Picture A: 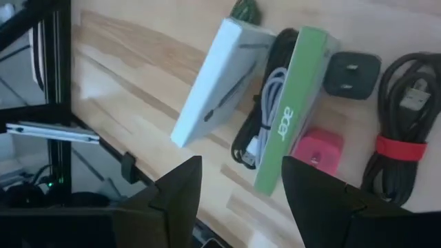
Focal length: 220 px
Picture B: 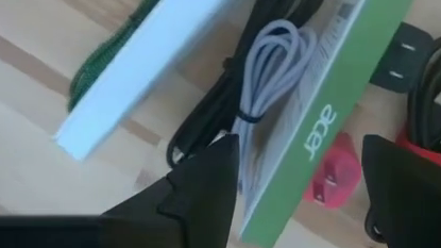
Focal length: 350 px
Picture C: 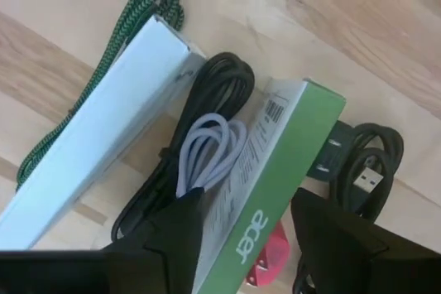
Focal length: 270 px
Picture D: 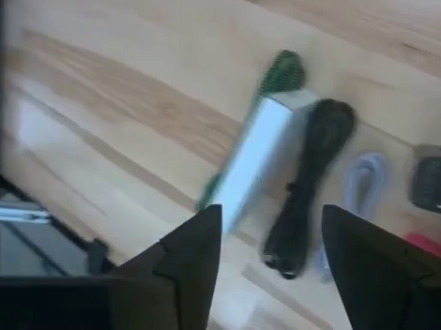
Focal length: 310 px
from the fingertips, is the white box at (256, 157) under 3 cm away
No.
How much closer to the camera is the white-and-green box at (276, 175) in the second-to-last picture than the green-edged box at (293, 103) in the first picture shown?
4.6 cm.
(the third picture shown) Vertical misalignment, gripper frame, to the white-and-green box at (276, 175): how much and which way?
1.5 cm up.
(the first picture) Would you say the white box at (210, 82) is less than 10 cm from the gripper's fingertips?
Yes.
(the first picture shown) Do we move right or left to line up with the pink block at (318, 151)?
Right.
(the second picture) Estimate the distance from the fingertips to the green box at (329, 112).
2.3 cm.
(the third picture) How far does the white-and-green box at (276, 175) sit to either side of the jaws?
0.8 cm to the right.
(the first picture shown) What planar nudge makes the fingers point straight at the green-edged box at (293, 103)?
3.4 cm to the right and 1.9 cm up.
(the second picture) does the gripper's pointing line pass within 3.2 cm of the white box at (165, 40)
No.
